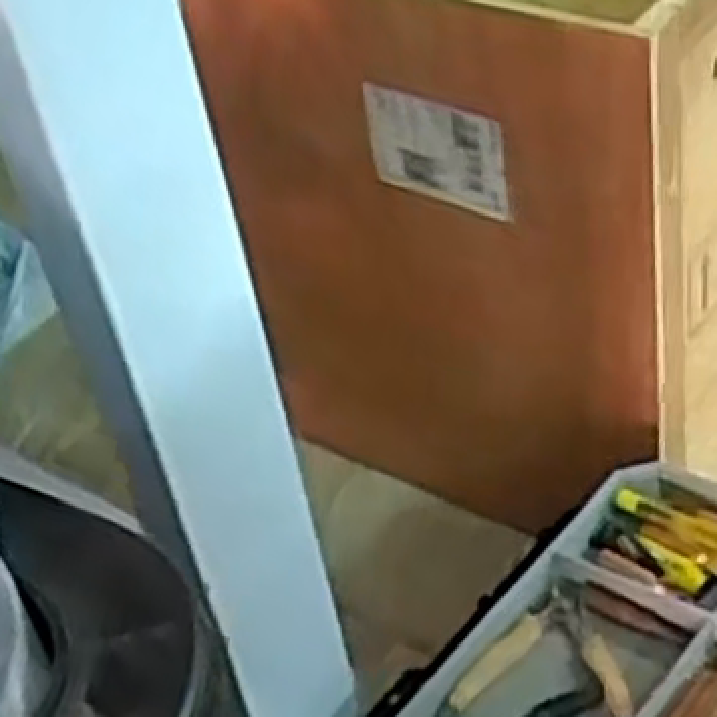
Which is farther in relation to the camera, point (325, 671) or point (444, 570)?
point (444, 570)

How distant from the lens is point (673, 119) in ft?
2.687

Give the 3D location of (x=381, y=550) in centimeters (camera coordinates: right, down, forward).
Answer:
(1.9, 15.1, 112.6)

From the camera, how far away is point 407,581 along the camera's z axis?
3.663ft

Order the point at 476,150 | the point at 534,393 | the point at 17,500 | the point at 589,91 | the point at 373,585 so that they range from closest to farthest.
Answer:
the point at 17,500, the point at 589,91, the point at 476,150, the point at 534,393, the point at 373,585

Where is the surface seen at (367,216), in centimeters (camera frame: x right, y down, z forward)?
(0.7, -9.5, 95.6)

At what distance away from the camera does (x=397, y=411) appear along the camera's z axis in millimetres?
1072

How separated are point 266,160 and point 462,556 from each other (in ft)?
1.191

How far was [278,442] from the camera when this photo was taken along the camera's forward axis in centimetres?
74.6

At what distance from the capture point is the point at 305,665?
0.839 meters

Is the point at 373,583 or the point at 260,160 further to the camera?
the point at 373,583

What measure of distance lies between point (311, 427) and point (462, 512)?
0.150 metres

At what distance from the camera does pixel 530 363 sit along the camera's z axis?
977 mm

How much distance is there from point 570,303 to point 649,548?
0.171 m

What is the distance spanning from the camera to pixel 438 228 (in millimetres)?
935

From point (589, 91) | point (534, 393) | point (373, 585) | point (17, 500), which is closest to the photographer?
point (17, 500)

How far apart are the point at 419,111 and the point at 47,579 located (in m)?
0.512

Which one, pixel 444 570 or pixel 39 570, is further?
pixel 444 570

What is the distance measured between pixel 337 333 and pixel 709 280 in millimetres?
268

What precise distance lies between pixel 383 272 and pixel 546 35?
0.241m

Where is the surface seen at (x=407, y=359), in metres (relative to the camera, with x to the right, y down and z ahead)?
(0.035, 0.001, 1.018)

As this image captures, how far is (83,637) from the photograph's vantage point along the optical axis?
1.414 feet

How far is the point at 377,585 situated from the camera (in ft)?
3.651
